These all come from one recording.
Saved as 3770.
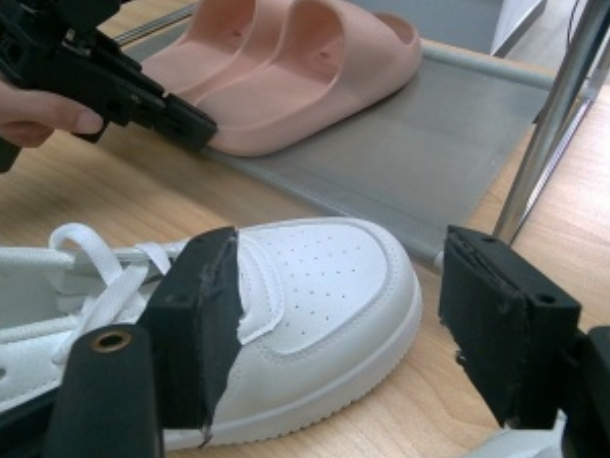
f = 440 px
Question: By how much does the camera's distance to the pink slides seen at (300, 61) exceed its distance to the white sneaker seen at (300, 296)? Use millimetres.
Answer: 224 mm more distance.

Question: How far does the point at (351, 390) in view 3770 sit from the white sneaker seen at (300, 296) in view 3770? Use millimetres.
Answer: Estimated: 53 mm.

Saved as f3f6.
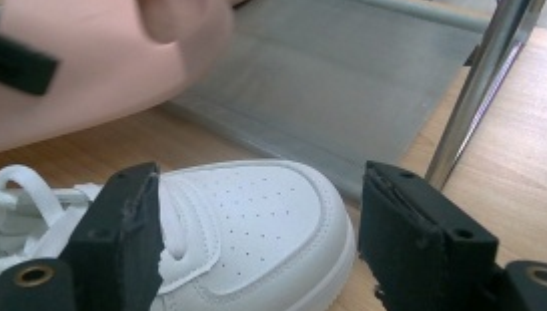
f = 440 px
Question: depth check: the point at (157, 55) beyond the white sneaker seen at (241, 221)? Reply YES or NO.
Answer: YES

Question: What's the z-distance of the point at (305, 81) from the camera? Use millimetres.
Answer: I'd say 373 mm.

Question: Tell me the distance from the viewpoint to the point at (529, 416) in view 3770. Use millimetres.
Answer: The point at (529, 416) in view 3770 sits about 75 mm away.

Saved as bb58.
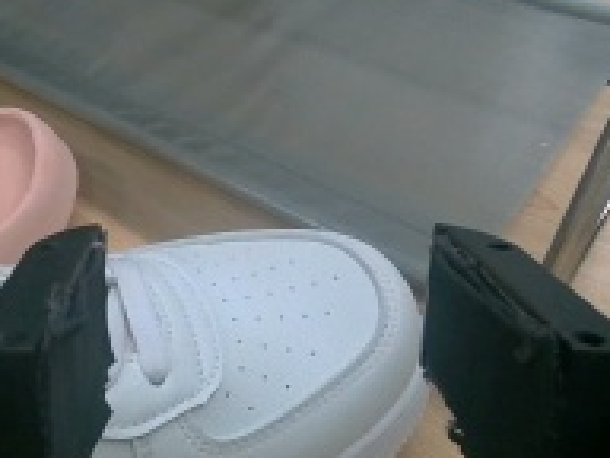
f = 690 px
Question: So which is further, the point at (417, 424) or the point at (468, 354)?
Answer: That would be the point at (417, 424).

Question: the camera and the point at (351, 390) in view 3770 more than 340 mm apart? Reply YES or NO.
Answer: NO

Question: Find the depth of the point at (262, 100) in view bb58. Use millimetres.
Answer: Close to 375 mm.

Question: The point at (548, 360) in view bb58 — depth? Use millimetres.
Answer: It's about 74 mm away.

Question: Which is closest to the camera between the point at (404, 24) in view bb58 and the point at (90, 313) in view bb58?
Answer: The point at (90, 313) in view bb58, by the look of it.

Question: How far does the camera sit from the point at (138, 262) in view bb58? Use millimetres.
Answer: 207 mm.

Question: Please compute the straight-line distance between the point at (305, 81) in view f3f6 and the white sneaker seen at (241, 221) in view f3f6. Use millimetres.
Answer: Around 206 mm, point to point.

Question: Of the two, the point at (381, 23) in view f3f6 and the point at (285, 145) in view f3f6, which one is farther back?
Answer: That's the point at (381, 23) in view f3f6.

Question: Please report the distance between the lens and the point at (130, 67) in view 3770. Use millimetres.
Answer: Looks like 295 mm.

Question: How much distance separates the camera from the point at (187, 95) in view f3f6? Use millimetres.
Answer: Estimated at 356 mm.

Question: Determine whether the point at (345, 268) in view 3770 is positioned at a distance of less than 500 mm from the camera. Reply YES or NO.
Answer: YES

